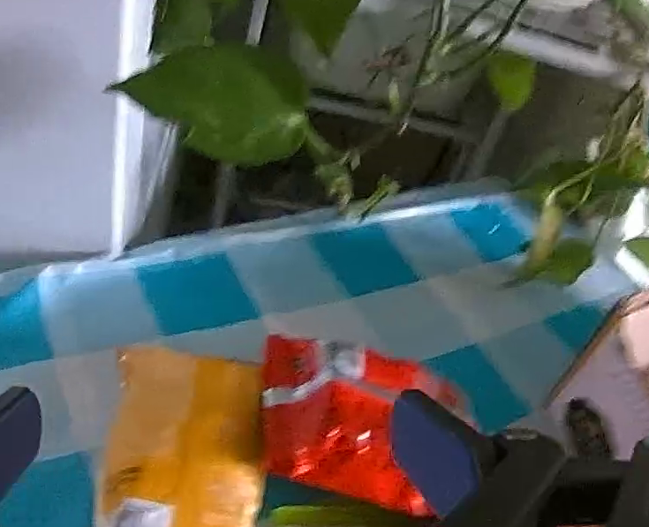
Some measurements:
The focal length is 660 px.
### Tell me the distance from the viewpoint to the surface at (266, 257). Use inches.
15.5 in

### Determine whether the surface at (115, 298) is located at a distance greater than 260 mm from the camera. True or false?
true

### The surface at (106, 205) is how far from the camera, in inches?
13.1 in

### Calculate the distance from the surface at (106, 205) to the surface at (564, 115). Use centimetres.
38.8 cm

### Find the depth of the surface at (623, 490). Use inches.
3.2 in

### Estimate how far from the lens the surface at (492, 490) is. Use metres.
0.084 m

